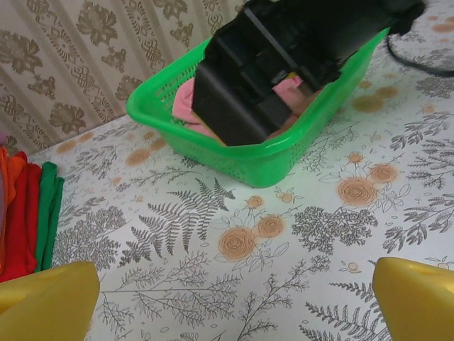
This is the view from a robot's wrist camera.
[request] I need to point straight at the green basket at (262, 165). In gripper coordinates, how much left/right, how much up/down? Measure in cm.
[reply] Right: 3.3 cm / down: 5.2 cm
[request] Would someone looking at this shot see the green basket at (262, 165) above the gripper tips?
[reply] Yes
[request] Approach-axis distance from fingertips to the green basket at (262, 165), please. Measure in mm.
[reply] Approximately 200 mm
